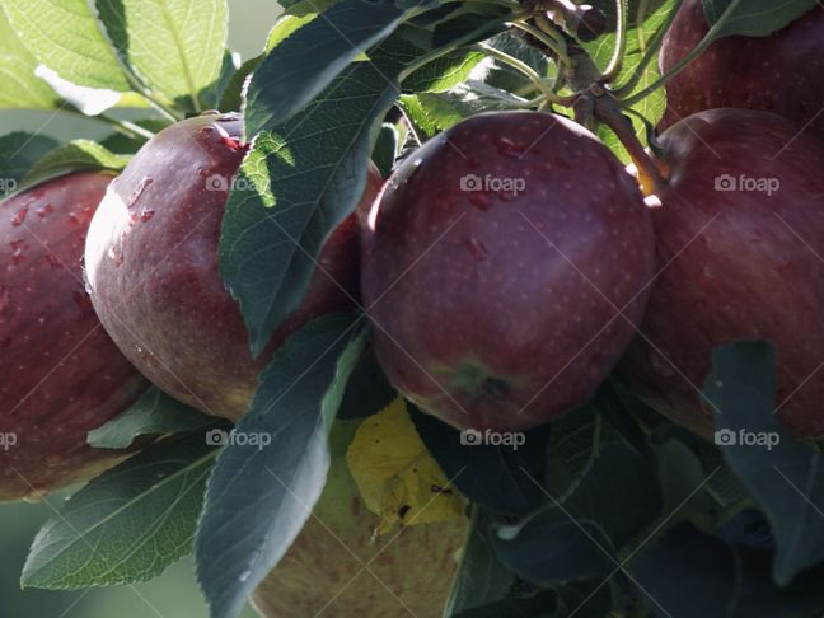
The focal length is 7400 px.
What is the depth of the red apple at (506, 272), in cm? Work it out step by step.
Edge pixels: (506, 111), (506, 432)
True span ≈ 7.4 cm
Span in pixels = 432 - 111 = 321 px
Distance = focal length × true span / span in pixels = 7400 × 7.4 / 321 = 170.6 cm
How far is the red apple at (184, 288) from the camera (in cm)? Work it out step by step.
Edge pixels: (240, 116), (142, 375)
True span ≈ 6.5 cm
Span in pixels = √((240 - 142)² + (375 - 116)²) = 277 px
Distance = focal length × true span / span in pixels = 7400 × 6.5 / 277 = 173.6 cm
